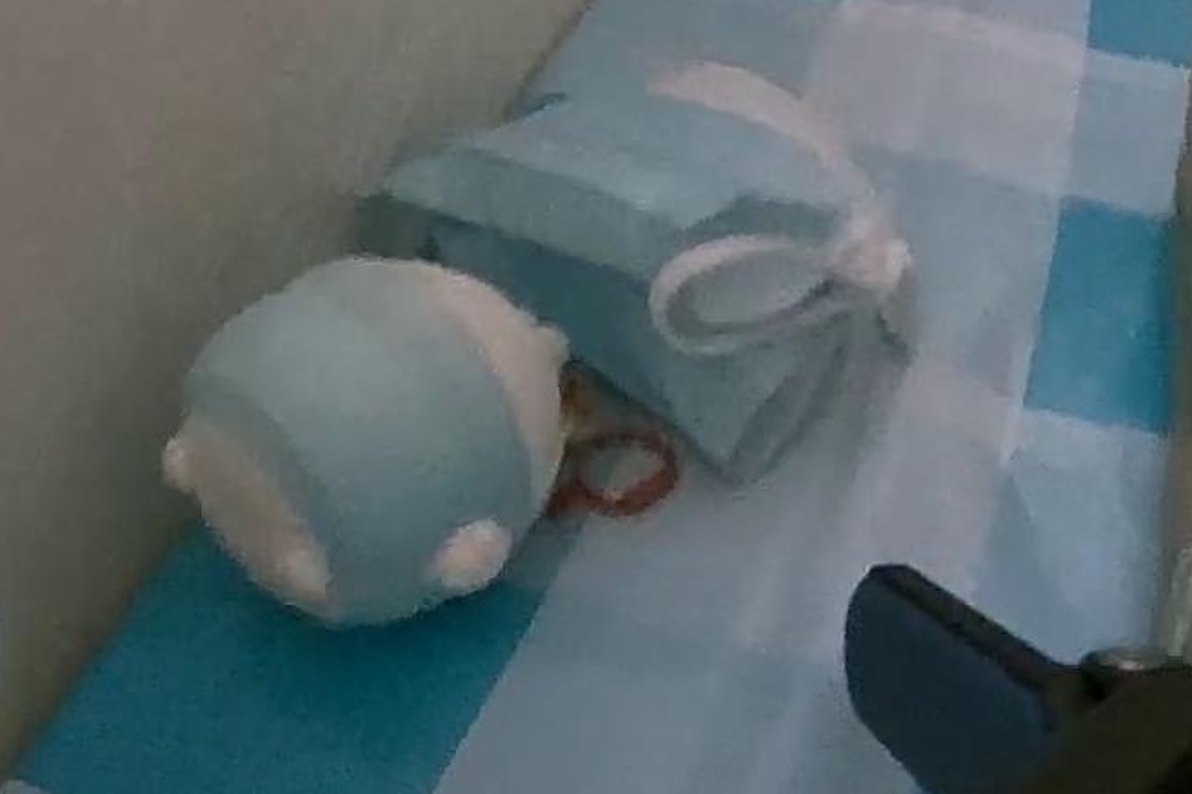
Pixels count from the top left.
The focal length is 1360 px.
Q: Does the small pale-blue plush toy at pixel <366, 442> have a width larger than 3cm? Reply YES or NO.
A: YES
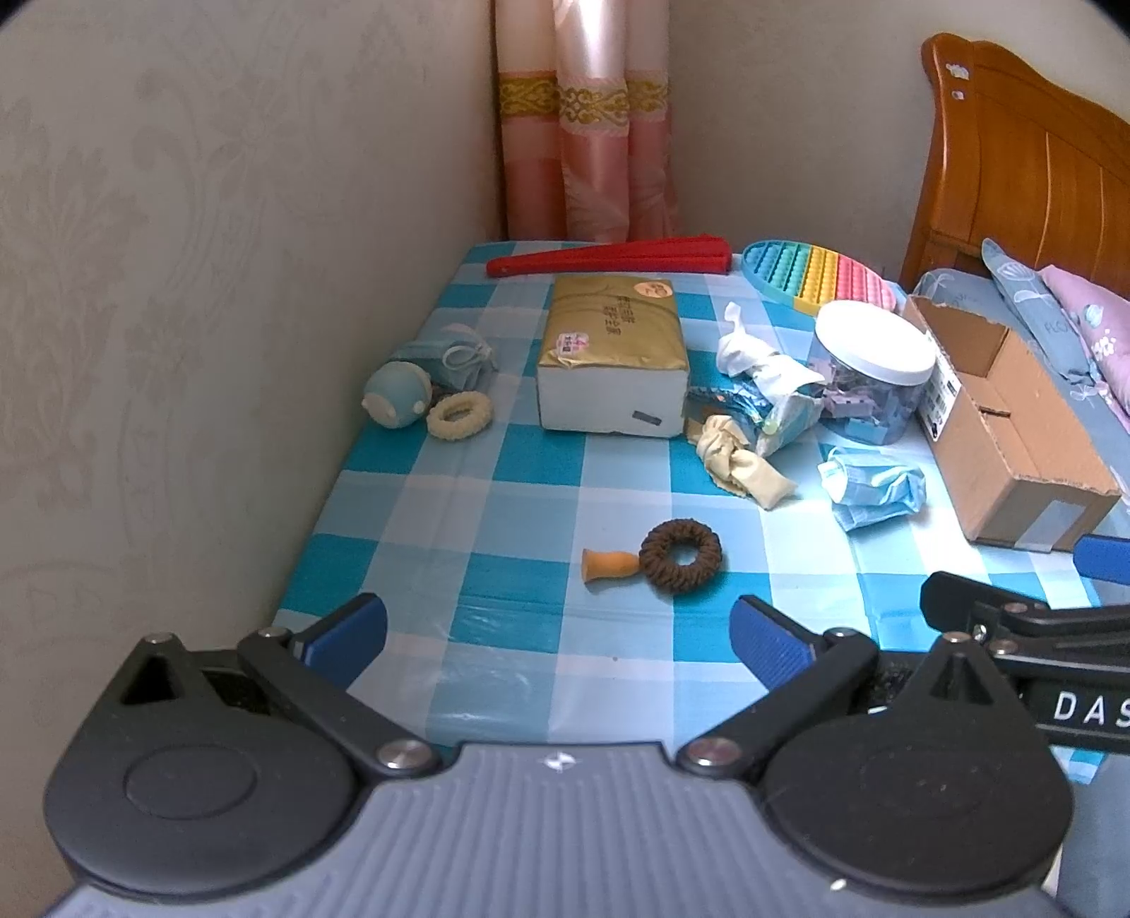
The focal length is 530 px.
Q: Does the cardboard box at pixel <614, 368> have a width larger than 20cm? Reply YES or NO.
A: NO
